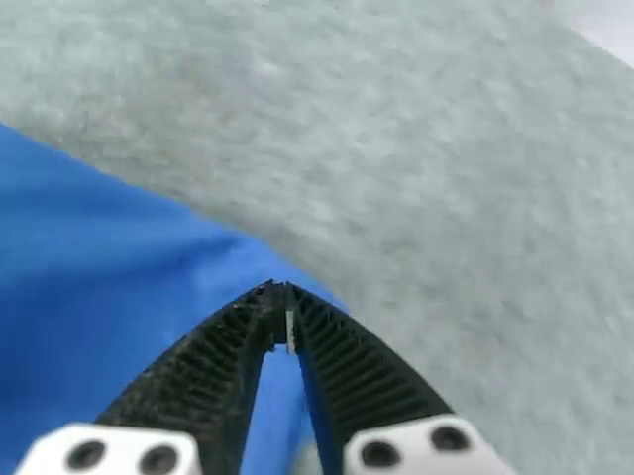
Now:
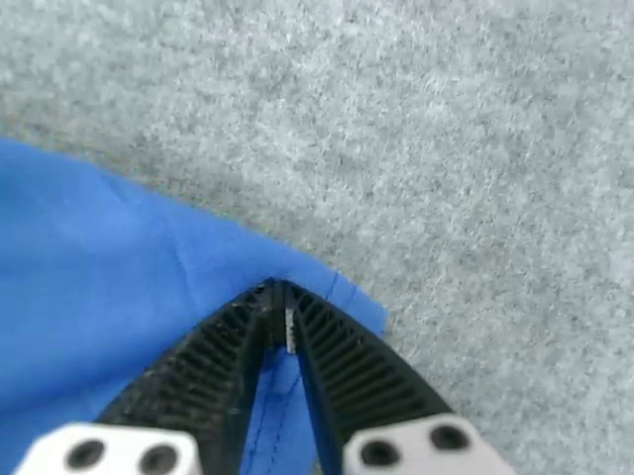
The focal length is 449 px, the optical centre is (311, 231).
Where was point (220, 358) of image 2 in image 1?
on the gripper
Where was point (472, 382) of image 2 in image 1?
[442, 373]
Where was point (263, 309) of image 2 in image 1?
on the gripper
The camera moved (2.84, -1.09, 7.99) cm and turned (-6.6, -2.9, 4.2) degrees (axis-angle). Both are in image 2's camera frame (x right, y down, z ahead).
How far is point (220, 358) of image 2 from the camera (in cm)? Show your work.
Match in image 1: it moves with the camera, so can't triangulate
Estimated depth ≈ 9.9 cm
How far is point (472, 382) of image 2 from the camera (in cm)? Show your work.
Match in image 1: (442, 373)
Lens distortion: small
Without the rotation = (442, 373) rotated by (6.6, 2.9, -4.2) degrees = (471, 309)
Parallax in y = 309 - 382 = -73 px
Pixels from centre = 309 - 231 = 78 px
Depth = (focal length * move down - pixels from centre * move ahead) / parallax = (449 * (-1.09) - 78 * 7.99) / (-73) = (-489.41 - 623.22) / (-73) = -1112.63 / (-73) = 15.2 cm
